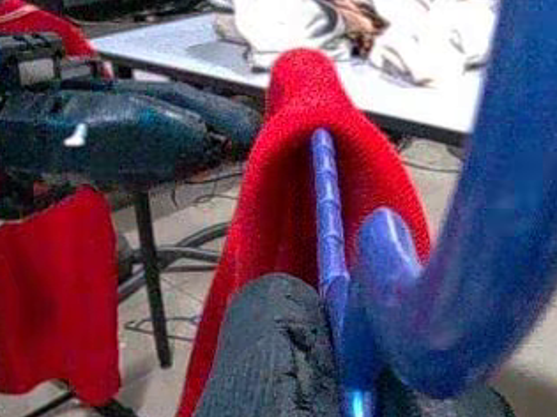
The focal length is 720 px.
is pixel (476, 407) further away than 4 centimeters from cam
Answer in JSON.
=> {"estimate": true}
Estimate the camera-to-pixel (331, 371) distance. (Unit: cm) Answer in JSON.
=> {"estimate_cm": 7.0}
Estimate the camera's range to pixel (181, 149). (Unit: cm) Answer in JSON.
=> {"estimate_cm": 20.5}
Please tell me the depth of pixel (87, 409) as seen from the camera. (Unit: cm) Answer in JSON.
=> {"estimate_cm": 140.3}
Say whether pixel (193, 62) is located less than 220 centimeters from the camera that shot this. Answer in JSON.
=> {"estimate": true}
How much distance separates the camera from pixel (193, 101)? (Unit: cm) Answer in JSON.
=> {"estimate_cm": 22.9}
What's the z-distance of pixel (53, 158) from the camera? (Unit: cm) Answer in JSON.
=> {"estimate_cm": 20.9}
